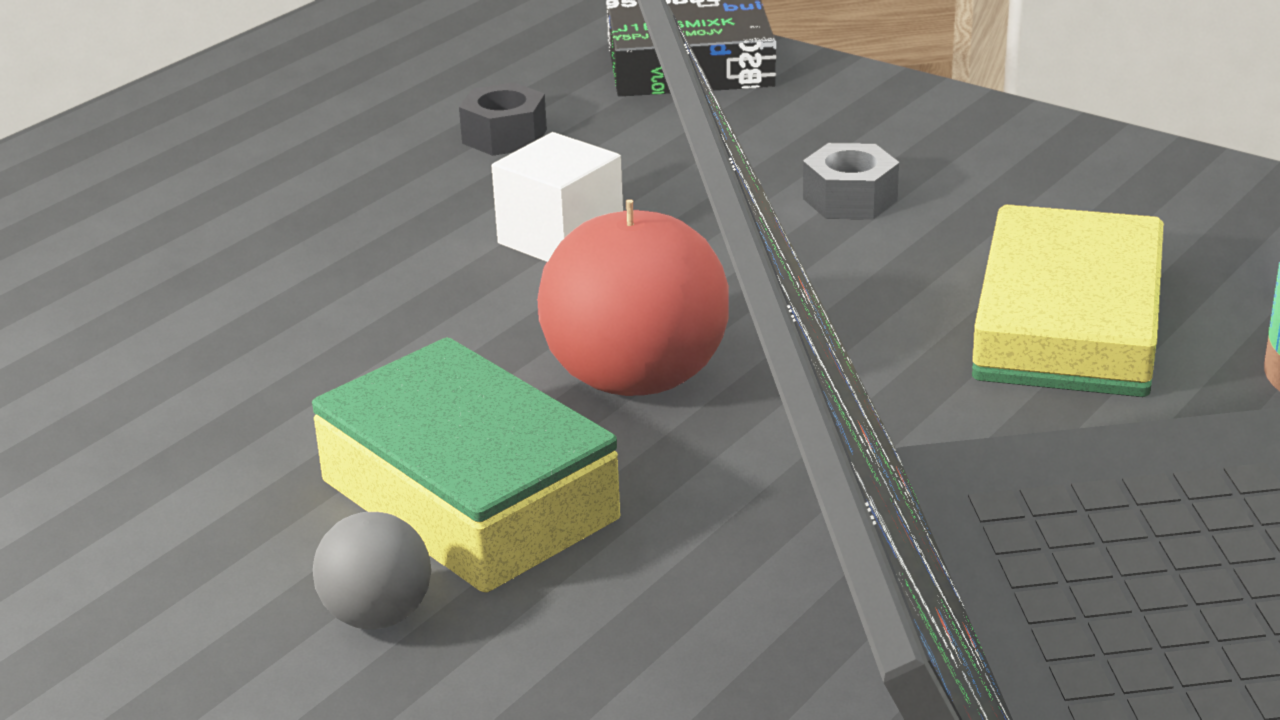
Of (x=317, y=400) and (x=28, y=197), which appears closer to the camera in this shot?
(x=317, y=400)

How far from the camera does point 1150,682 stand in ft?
2.055

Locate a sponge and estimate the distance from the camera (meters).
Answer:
(469, 461), 0.701 meters

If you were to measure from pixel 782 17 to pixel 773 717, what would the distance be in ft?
4.658

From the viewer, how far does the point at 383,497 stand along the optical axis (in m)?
0.723

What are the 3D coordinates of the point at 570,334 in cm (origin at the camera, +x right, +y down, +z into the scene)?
(-2.7, -1.0, 76.9)

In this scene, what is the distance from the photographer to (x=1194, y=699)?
0.619 metres

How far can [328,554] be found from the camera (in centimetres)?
66.4

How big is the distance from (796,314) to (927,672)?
15.0 cm

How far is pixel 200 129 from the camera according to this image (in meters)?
1.034

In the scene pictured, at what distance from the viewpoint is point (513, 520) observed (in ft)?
2.261

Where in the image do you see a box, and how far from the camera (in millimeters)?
[712, 35], 1048 millimeters

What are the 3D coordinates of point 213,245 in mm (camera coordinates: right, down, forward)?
(-197, -53, 924)

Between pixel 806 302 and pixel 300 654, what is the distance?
0.220 meters

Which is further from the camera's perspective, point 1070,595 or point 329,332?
point 329,332

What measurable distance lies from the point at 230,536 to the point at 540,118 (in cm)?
34.6

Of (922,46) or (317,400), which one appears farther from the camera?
(922,46)

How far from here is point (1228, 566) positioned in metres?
0.677

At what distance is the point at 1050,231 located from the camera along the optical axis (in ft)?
2.801
